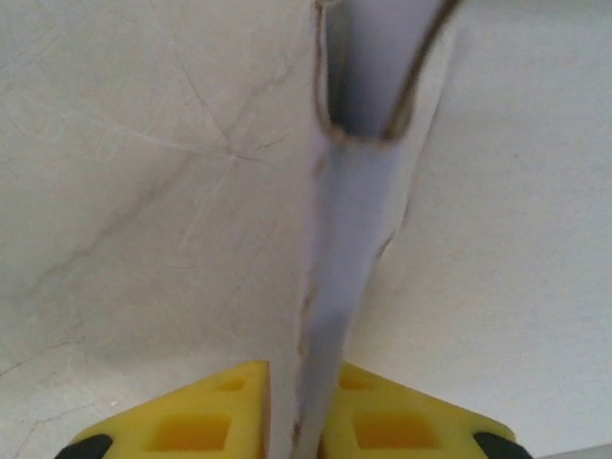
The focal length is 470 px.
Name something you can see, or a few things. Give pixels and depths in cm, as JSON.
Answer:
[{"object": "paper box", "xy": [369, 79], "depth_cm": 11.7}]

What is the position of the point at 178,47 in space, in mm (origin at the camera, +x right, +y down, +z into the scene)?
(-31, -44, 110)

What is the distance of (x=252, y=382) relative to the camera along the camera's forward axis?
0.080 meters

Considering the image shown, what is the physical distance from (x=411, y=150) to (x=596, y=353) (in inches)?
3.46

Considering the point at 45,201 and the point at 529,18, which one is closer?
the point at 45,201

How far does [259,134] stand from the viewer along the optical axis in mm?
119

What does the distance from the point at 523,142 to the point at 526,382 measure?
0.229 feet

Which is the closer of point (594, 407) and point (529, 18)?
point (529, 18)

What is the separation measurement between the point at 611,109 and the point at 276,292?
0.357ft

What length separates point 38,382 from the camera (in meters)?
0.105

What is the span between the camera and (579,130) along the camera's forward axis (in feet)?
0.434

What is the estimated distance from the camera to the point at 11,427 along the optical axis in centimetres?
10.3

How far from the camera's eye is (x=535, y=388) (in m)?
0.141

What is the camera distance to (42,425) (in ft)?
0.346

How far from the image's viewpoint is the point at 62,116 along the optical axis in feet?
0.336

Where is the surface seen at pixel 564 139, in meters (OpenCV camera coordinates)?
(0.072, -0.025, 0.131)

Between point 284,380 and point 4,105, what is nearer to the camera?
point 4,105

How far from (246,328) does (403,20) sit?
0.090 m
